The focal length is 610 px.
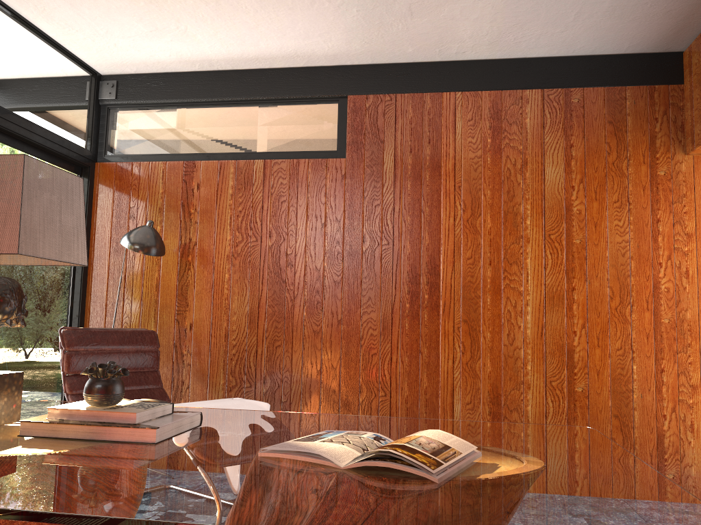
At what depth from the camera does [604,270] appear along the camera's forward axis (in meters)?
3.49

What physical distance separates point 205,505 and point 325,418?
0.96 metres

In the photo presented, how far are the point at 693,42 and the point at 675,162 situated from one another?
667mm

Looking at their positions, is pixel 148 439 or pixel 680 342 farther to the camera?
pixel 680 342

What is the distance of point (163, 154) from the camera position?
4005 millimetres

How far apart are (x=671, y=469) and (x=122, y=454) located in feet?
10.2

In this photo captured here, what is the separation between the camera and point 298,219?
149 inches

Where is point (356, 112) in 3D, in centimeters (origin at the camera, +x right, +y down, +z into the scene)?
(4, -94, 381)

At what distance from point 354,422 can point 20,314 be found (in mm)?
1016

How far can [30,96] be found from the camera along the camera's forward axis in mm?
3434

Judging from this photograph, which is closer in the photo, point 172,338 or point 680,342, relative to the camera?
point 680,342

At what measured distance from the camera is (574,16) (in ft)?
10.5

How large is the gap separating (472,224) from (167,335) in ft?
6.63

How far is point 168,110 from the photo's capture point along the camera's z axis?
159 inches

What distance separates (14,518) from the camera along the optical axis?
93 centimetres

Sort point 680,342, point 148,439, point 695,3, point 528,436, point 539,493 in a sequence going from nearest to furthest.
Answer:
point 539,493, point 148,439, point 528,436, point 695,3, point 680,342

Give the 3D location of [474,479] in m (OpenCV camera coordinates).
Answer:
(0.24, 0.43, 1.19)

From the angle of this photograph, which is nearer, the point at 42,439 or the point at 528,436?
the point at 42,439

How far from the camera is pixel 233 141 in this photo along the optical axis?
3.95 m

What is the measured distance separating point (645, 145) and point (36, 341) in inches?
147

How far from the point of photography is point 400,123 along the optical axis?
3763mm

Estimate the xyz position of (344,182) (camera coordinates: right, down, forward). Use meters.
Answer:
(-0.04, -0.50, 3.78)

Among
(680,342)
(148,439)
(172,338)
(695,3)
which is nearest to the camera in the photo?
(148,439)
